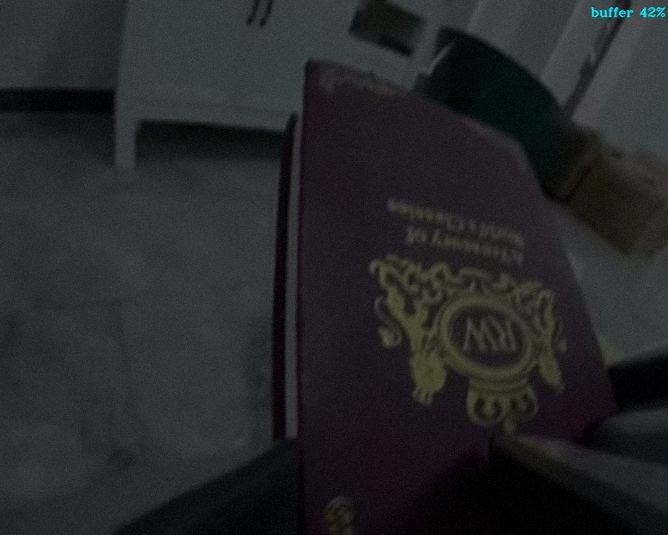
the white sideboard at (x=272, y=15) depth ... 90 cm
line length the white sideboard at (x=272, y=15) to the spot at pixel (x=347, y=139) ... 102 cm
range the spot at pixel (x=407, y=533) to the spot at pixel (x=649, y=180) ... 277 cm
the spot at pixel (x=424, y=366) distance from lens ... 10 cm
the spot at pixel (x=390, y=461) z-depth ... 9 cm
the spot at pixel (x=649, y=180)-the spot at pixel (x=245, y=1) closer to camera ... the spot at pixel (x=245, y=1)
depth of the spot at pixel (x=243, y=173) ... 118 cm
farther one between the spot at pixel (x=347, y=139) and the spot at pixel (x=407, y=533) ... the spot at pixel (x=347, y=139)
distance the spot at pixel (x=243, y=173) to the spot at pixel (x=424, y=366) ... 117 cm
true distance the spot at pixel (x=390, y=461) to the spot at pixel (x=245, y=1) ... 109 cm
